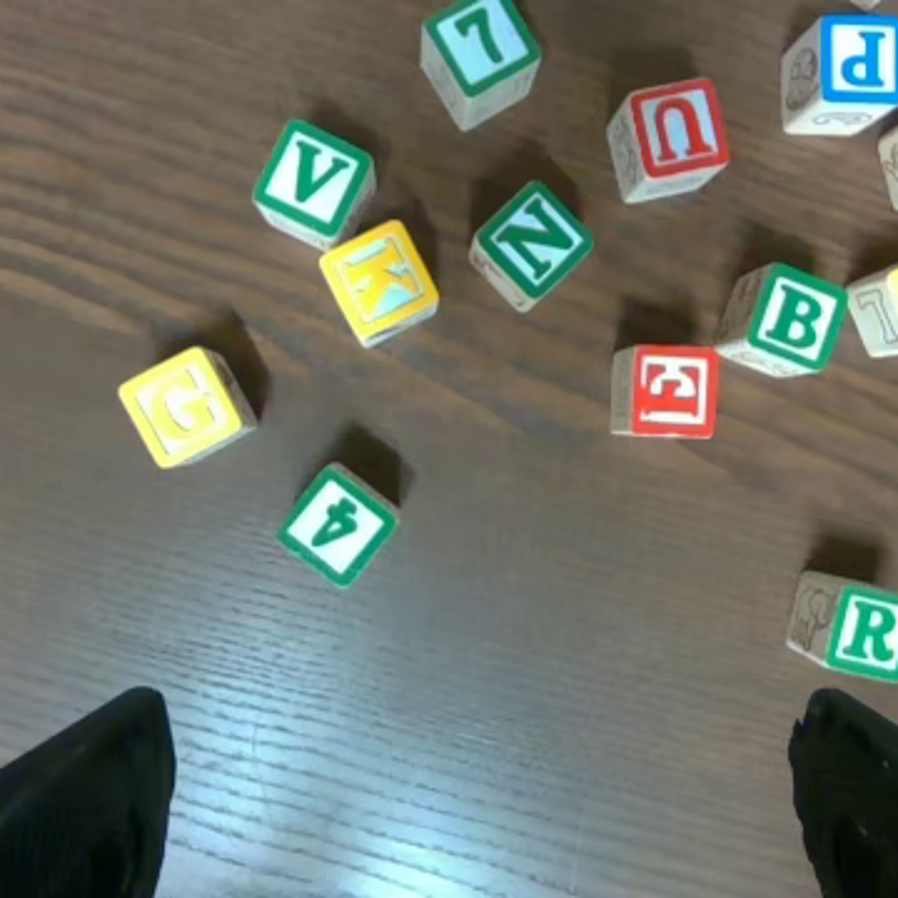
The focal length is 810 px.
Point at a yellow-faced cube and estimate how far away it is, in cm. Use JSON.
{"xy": [375, 270], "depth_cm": 26.3}
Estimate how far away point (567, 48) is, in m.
0.297
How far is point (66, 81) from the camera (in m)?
0.283
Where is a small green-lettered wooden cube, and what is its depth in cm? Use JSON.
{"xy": [340, 525], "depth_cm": 26.4}
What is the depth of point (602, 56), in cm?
29.8
